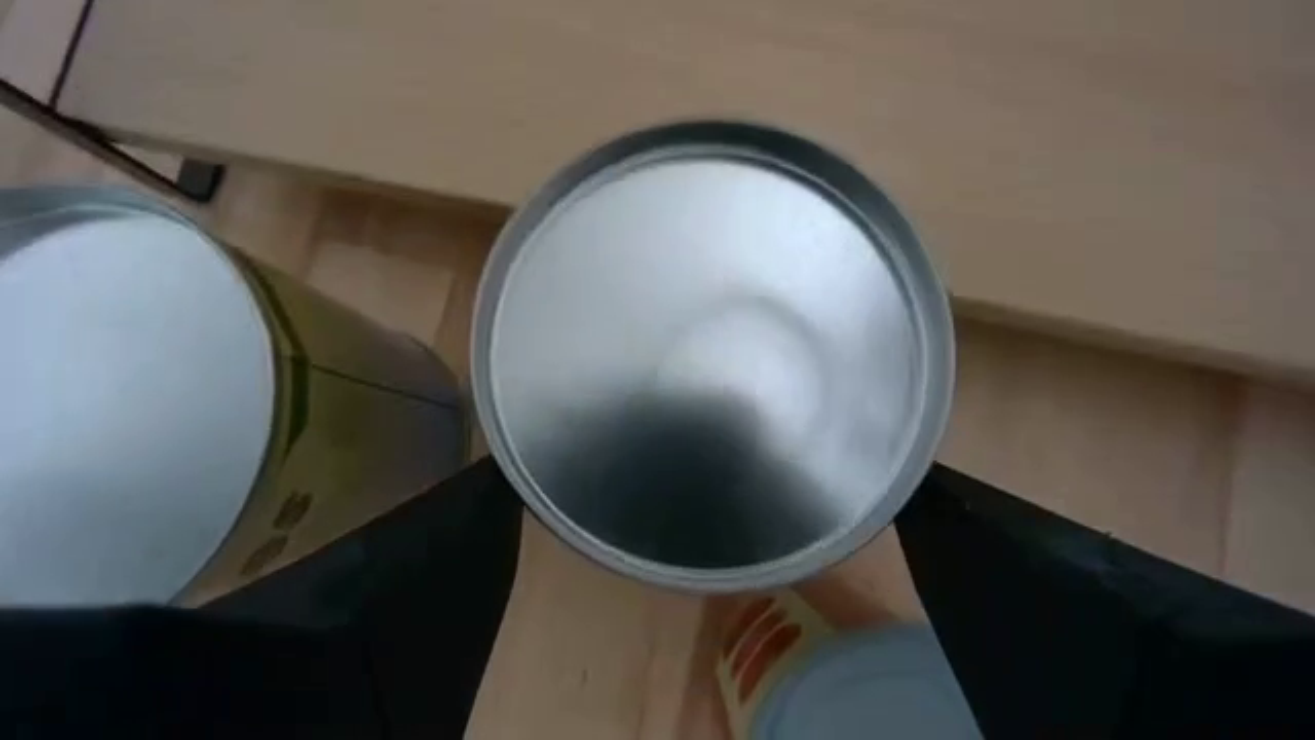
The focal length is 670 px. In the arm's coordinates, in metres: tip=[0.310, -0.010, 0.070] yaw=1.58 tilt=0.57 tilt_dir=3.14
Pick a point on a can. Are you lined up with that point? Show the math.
Can: pixel (714, 381)
Where the gripper would land: (724, 492)
Error right in the picture ≈ -0.004 m
Error up in the picture ≈ 0.014 m
Picture right, in the arm's axes = (cos(yaw), sin(yaw)) = (cos(1.58), sin(1.58)) = (-0.009, 1.000)
Picture up, in the arm's axes = (-sin(yaw), cos(yaw)) = (-1.000, -0.009)
Move = error right · picture right + error up · picture up = -0.004 · (-0.009, 1.000) + 0.014 · (-1.000, -0.009) = (-0.014, -0.004) m
Goal = tip + move = (0.310, -0.010) + (-0.014, -0.004) = (0.296, -0.014) m
Distance to move = √((-0.014)² + (-0.004)²) = 0.015 m
Lined up (within 0.02 m)? 0.015 < 0.02, so yes
